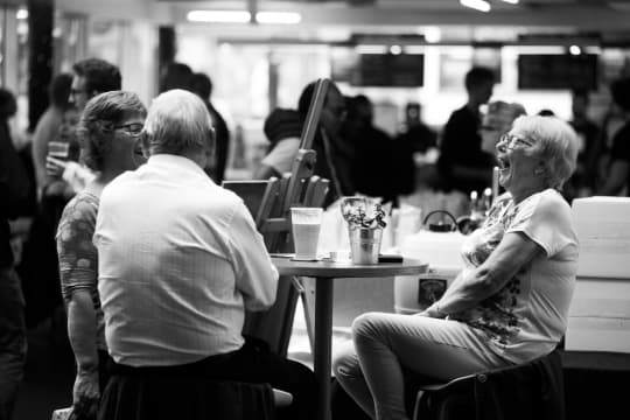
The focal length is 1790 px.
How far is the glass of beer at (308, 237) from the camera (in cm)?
547.3
